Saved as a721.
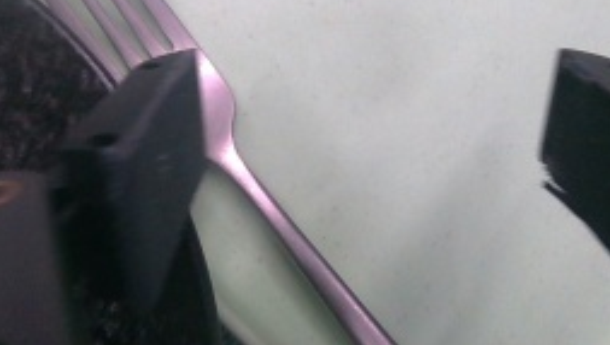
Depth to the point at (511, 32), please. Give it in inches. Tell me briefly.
5.8 inches or so.

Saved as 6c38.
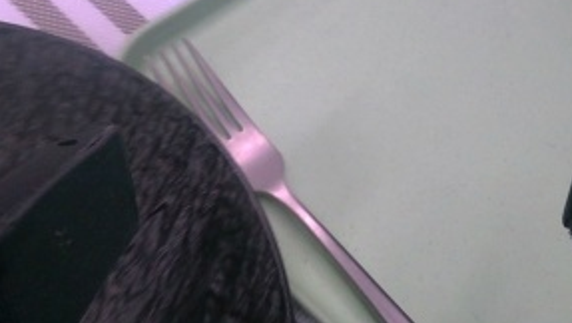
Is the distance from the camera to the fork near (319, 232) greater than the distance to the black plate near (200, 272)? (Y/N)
Y

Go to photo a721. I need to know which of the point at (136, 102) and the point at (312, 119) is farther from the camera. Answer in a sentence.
The point at (312, 119) lies farther out.

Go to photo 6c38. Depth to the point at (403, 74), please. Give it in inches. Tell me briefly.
Depth: 7.5 inches.

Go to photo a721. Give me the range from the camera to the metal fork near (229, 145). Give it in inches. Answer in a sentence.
I'd estimate 5.1 inches.

